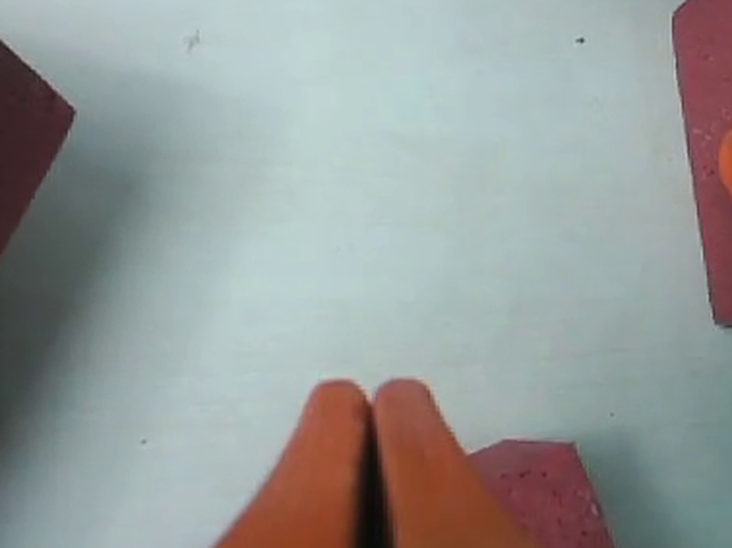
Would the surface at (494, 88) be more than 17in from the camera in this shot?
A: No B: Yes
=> A: No
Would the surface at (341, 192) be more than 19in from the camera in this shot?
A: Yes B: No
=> B: No
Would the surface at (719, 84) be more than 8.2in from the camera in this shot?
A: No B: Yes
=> B: Yes
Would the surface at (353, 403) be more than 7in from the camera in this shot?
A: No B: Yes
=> A: No
